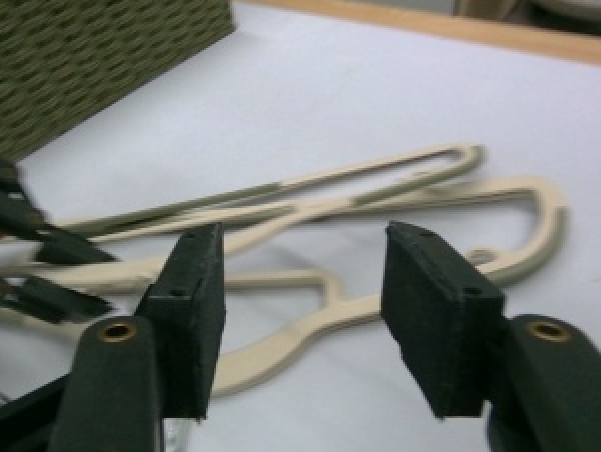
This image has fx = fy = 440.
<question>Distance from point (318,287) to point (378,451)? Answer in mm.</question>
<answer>89 mm</answer>
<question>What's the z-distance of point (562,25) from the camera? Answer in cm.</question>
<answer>166.3 cm</answer>
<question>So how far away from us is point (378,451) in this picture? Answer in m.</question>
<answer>0.183 m</answer>
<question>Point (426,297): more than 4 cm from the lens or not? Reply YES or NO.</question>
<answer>YES</answer>
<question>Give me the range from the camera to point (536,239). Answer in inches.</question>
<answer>9.5 in</answer>
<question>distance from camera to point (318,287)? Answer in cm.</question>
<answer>24.4 cm</answer>
